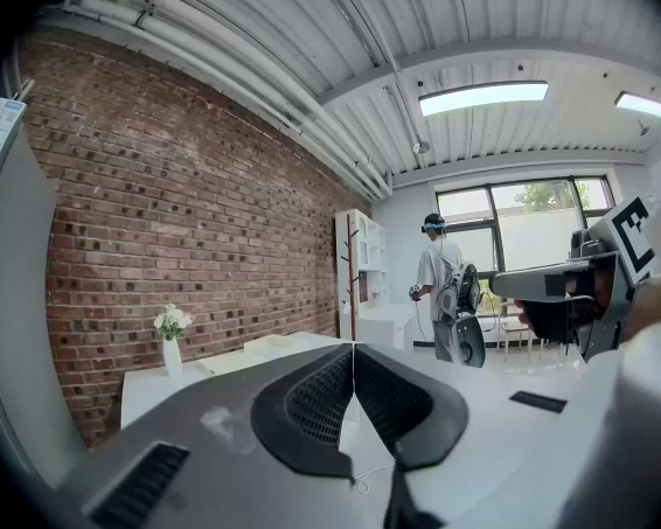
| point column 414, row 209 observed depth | 2.6m |
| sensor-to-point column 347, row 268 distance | 1.8m |
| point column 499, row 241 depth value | 2.0m |
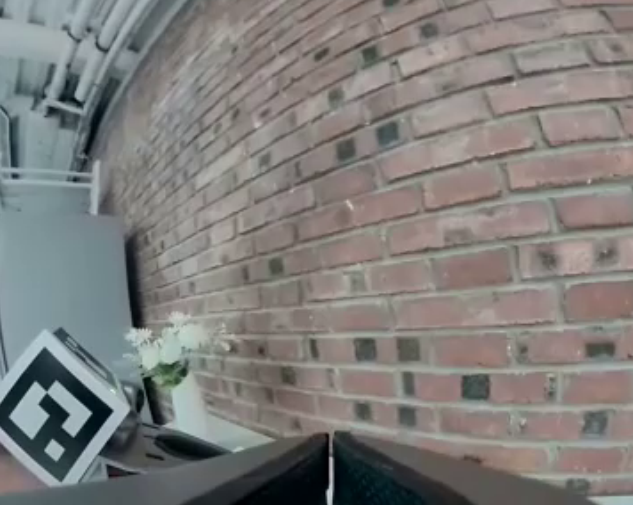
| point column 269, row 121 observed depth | 0.6m |
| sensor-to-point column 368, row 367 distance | 0.4m |
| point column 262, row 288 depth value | 0.6m |
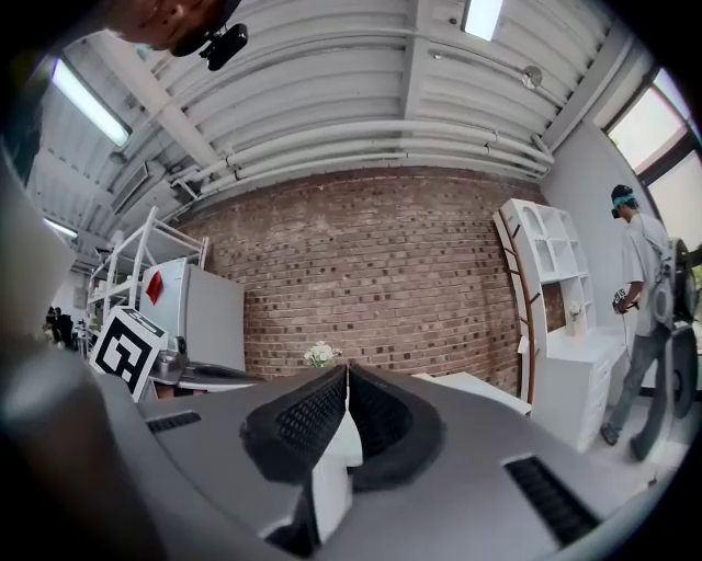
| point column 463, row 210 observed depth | 1.2m |
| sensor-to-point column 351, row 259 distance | 1.2m |
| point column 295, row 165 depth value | 1.2m |
